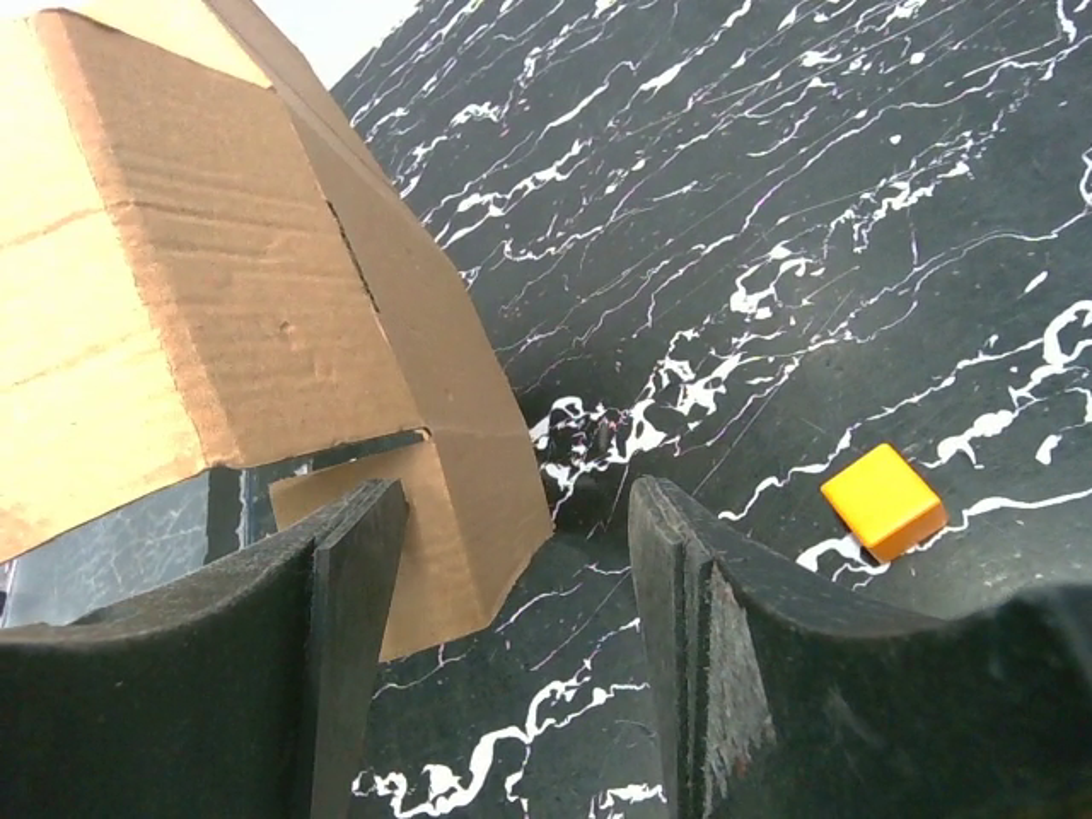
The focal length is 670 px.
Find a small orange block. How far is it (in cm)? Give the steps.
Position in the image: (889, 507)
Endpoints: (855, 463), (917, 543)
Size in pixels = √((917 − 855)² + (543 − 463)²) = 101 px
Real size ≈ 3.6 cm
Distance from the camera = focal length × real size ÷ size in pixels = 670 × 3.6 ÷ 101 = 23.9 cm
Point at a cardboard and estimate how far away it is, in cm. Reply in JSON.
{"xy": [229, 297], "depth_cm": 13.8}
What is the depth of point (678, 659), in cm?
10.6
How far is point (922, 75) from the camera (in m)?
0.323
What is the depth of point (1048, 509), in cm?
23.0
